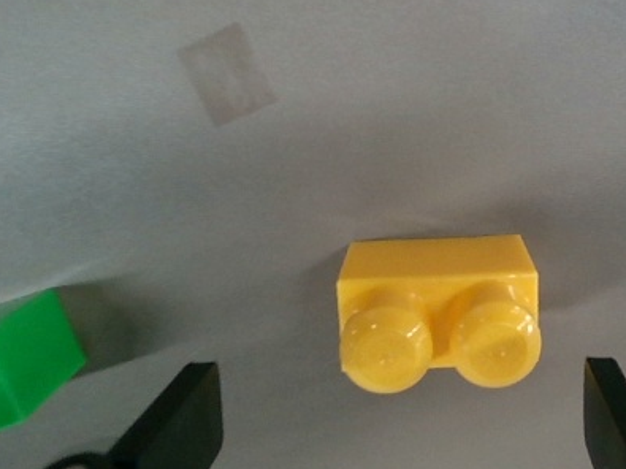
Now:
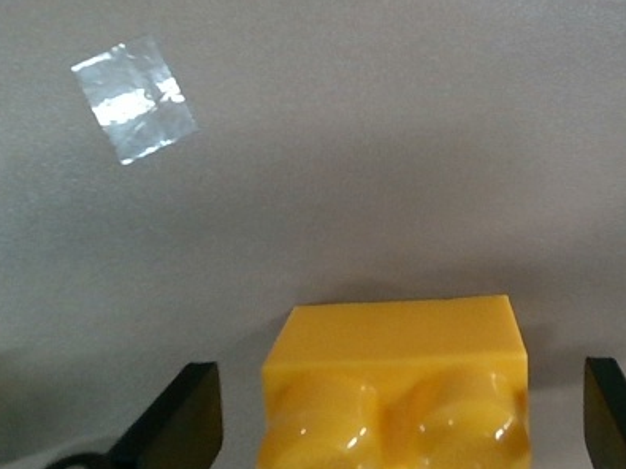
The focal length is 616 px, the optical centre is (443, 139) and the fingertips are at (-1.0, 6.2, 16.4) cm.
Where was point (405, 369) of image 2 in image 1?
[443, 284]
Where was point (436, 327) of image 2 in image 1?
[465, 255]
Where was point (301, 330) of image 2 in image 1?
[360, 258]
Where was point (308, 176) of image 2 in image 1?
[363, 138]
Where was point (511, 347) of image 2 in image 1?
[524, 269]
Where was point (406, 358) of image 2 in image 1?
[444, 276]
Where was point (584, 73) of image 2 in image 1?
[584, 59]
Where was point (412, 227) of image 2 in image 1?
[445, 179]
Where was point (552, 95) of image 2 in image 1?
[558, 76]
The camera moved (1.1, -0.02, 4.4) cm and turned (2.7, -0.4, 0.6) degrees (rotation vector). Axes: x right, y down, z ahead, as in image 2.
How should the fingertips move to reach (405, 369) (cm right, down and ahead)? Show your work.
In image 1: (443, 284)
Lens distortion: small
Corrected for the turn = (443, 284) rotated by (-2.7, 0.4, -0.6) degrees = (449, 315)
Shift in y = 315 − 369 = -54 px
Pixels from centre = 315 − 139 = 176 px
Depth = (focal length × move down − pixels from centre × move ahead) / shift = (616 × (-0.02) − 176 × 4.4) / (-54) = (-12.32 − 774.4) / (-54) = -786.72 / (-54) = 14.6 cm
Right of the camera = (x − centre x) × depth / focal length = (405 − 443) × 14.6 / 616 = -0.9 cm
Down from the camera = (y − centre y) × depth / focal length = (369 − 139) × 14.6 / 616 = 5.5 cm
From the fingertips = (right, down, depth) − fingertips = (-0.9, 5.5, 14.6) − (-1.0, 6.2, 16.4) = (0.1, -0.7, -1.8) cm
If I closed now, would that point be between the fingertips? yes
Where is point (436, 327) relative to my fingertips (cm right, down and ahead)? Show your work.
In image 1: (465, 255)
Lens distortion: small
Corrected for the turn = (465, 255) rotated by (-2.7, 0.4, -0.6) degrees = (471, 285)
Shift in y = 285 − 327 = -42 px
Pixels from centre = 285 − 139 = 146 px
Depth = (focal length × move down − pixels from centre × move ahead) / shift = (616 × (-0.02) − 146 × 4.4) / (-42) = (-12.32 − 642.4) / (-42) = -654.72 / (-42) = 15.6 cm
Right of the camera = (x − centre x) × depth / focal length = (436 − 443) × 15.6 / 616 = -0.2 cm
Down from the camera = (y − centre y) × depth / focal length = (327 − 139) × 15.6 / 616 = 4.8 cm
From the fingertips = (right, down, depth) − fingertips = (-0.2, 4.8, 15.6) − (-1.0, 6.2, 16.4) = (0.8, -1.4, -0.8) cm
If I closed now, would that point be between the fingertips? maybe
